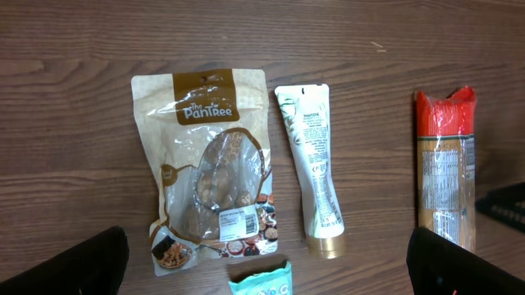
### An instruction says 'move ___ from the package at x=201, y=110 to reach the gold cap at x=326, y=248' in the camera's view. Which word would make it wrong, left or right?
Left

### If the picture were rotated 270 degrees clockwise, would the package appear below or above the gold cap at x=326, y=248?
Below

